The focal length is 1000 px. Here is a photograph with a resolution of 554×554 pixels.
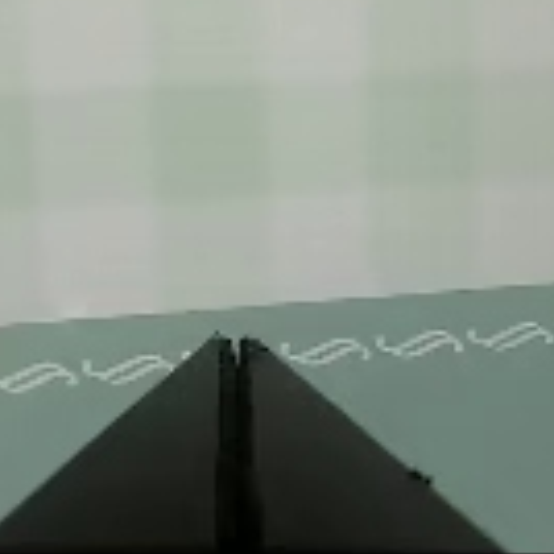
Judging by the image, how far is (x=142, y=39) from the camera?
0.33 metres

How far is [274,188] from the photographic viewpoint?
341 millimetres

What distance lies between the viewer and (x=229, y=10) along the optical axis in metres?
0.33

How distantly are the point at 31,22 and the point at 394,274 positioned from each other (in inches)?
5.94

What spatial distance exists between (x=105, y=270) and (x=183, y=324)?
0.107 ft

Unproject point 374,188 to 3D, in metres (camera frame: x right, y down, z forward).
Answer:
(0.034, -0.031, 0.346)

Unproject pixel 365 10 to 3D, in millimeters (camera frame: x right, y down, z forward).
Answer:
(31, -92, 337)

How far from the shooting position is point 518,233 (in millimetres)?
357

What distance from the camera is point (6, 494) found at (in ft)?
1.12

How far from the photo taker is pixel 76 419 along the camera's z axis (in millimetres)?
342

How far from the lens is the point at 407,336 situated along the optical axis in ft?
1.17

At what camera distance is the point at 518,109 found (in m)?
0.35

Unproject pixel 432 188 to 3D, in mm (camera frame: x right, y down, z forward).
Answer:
(54, -31, 350)

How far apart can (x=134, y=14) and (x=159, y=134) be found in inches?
1.60

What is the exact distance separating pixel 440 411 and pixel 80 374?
12.8 cm

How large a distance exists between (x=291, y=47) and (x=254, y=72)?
0.01 meters

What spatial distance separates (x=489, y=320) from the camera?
0.36m

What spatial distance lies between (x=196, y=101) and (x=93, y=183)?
0.146 ft
